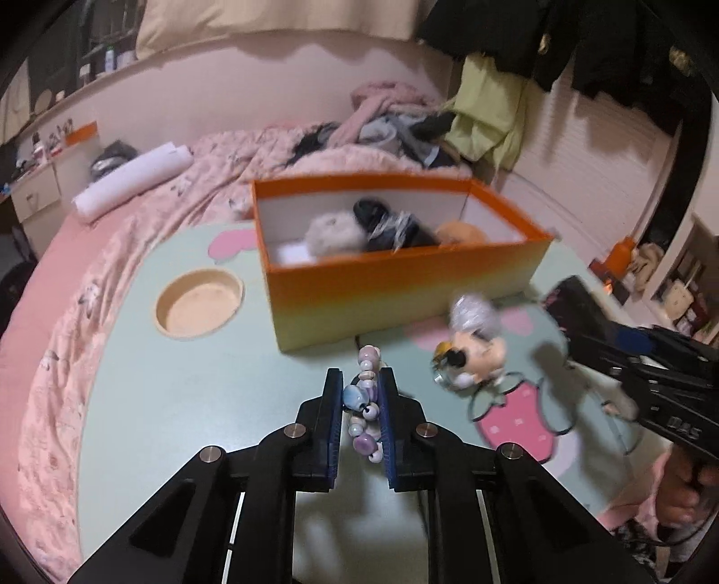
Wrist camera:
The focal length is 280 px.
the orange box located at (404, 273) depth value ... 15.4 centimetres
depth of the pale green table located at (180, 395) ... 13.7 centimetres
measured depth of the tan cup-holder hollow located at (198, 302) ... 20.6 centimetres
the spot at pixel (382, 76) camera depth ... 100.1 centimetres
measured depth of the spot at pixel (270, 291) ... 13.0 centimetres
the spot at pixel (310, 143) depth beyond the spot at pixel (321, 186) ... 66.8 centimetres
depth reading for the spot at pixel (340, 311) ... 16.0 centimetres
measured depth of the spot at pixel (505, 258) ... 18.5 centimetres
